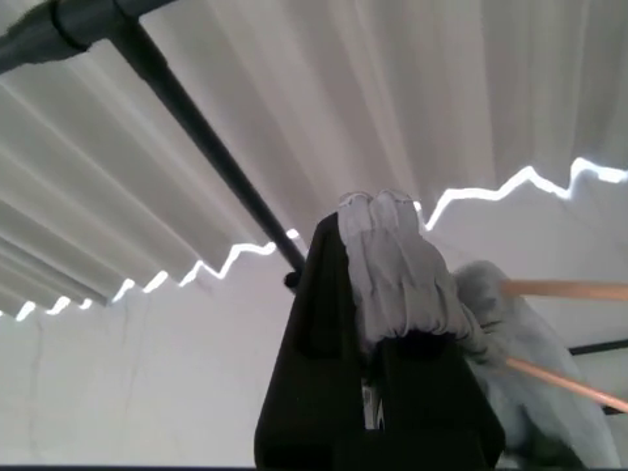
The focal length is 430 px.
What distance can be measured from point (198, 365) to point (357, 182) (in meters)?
0.83

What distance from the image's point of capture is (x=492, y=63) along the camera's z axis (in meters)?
1.01

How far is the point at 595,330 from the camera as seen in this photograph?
1073mm

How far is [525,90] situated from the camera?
108.3cm

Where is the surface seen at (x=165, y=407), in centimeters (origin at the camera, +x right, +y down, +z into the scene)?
(-49.8, 58.3, 142.2)

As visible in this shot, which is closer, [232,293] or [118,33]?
[118,33]

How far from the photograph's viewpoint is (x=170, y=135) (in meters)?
1.16

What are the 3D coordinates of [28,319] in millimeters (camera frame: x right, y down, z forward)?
(-1298, 386, 1917)

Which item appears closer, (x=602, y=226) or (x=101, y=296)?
(x=602, y=226)

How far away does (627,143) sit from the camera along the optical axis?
3.874 feet

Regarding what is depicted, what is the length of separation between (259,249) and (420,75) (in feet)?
2.88

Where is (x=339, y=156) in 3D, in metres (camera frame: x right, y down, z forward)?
(0.080, -0.234, 1.253)

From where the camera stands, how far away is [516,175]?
1.34 metres

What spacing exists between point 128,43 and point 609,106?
4.054 ft

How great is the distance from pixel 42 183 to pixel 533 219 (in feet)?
4.90

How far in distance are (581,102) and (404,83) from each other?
468mm

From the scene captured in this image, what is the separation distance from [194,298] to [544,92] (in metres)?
1.33

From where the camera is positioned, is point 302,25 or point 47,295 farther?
point 47,295

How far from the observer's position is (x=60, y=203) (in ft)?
4.36

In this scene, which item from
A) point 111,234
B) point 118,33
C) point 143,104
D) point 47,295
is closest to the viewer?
point 118,33

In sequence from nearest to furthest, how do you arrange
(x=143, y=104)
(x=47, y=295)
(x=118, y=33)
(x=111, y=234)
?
(x=118, y=33) → (x=143, y=104) → (x=111, y=234) → (x=47, y=295)

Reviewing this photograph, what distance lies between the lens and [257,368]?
1.37 m

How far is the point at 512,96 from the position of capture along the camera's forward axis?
1094mm
